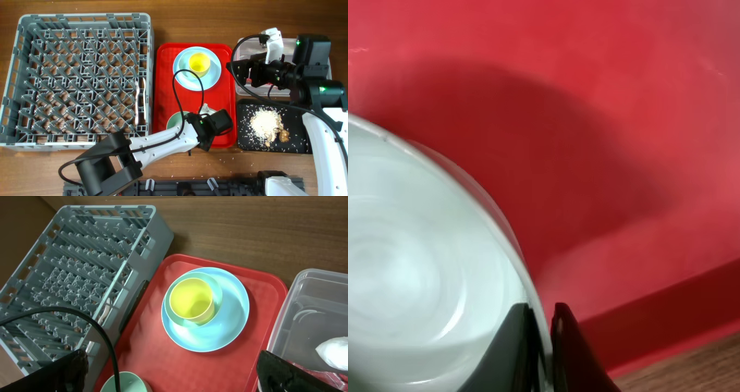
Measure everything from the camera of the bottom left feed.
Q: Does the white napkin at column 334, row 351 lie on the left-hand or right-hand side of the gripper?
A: From what I can see, right.
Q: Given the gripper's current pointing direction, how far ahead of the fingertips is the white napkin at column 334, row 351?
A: It's 119 millimetres.
